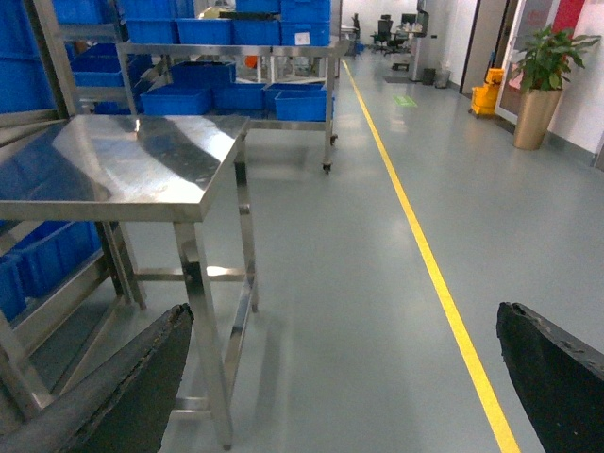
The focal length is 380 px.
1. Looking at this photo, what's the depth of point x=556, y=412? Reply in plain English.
In camera coordinates, point x=556, y=412 has a depth of 81 mm.
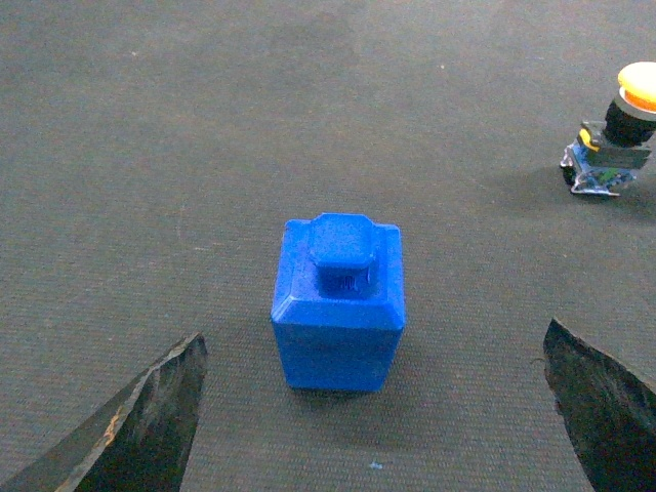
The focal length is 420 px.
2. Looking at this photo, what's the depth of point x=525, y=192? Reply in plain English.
In camera coordinates, point x=525, y=192 has a depth of 284 mm.
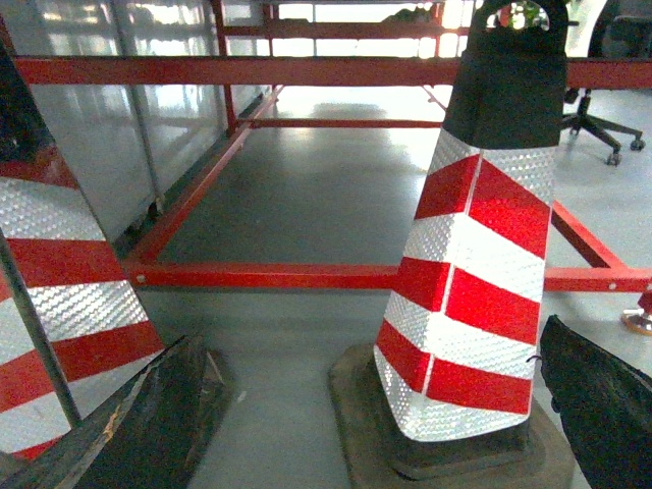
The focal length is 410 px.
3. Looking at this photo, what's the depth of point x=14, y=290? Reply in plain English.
In camera coordinates, point x=14, y=290 has a depth of 441 mm.
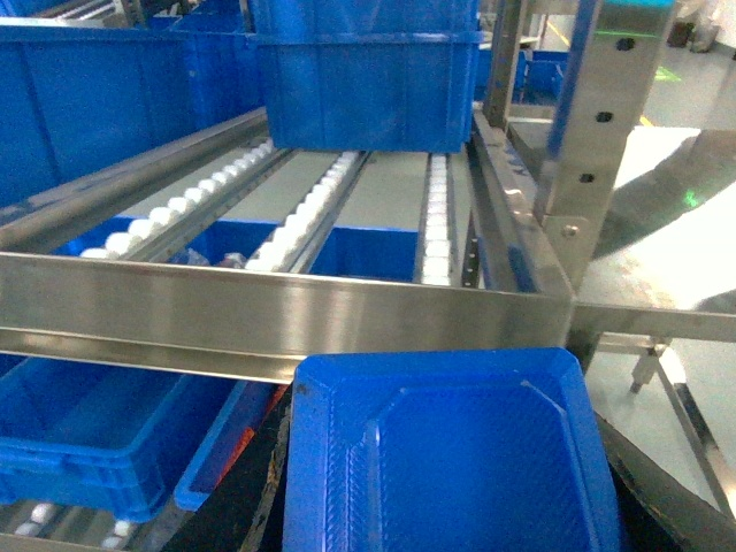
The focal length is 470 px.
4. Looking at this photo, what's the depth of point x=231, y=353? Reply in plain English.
In camera coordinates, point x=231, y=353 has a depth of 354 mm.
